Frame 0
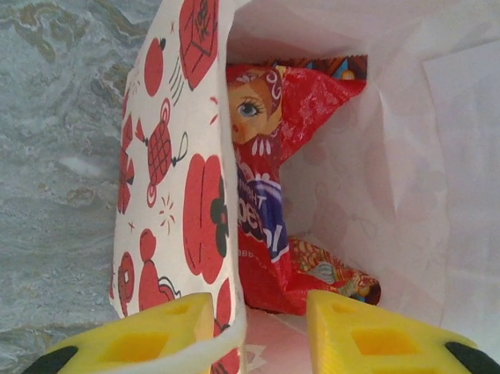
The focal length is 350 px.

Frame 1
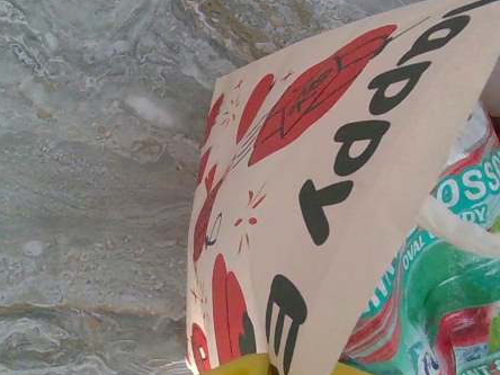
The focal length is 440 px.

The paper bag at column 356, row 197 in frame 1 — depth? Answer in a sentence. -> The paper bag at column 356, row 197 in frame 1 is at a depth of 7.3 cm.
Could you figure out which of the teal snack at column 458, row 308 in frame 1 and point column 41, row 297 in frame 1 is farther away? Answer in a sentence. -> Of the teal snack at column 458, row 308 in frame 1 and point column 41, row 297 in frame 1, the camera is farther from point column 41, row 297 in frame 1.
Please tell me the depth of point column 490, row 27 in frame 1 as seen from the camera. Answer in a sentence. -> Point column 490, row 27 in frame 1 is at a depth of 7.2 cm.
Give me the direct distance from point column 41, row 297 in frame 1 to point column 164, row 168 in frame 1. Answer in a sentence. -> distance from point column 41, row 297 in frame 1 to point column 164, row 168 in frame 1 is roughly 11.3 cm
